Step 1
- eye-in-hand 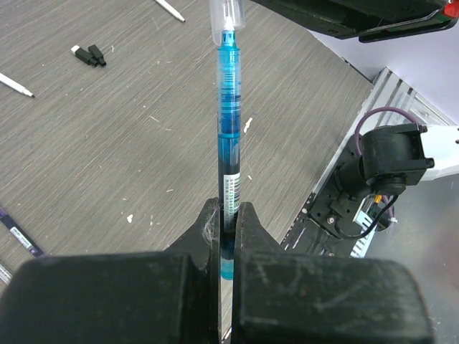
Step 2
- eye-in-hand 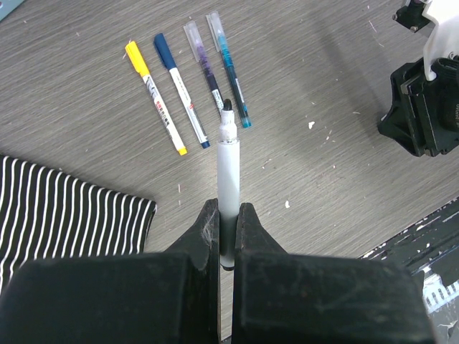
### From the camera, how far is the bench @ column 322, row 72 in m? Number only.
0.357

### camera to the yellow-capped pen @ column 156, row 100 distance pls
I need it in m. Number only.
0.323

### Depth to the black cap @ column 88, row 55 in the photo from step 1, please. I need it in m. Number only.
0.415

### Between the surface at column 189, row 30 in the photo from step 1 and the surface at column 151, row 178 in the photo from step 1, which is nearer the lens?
surface at column 151, row 178 in the photo from step 1

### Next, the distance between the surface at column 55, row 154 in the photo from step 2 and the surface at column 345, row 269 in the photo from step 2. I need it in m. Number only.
0.360

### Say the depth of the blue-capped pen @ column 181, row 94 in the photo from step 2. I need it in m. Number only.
0.326

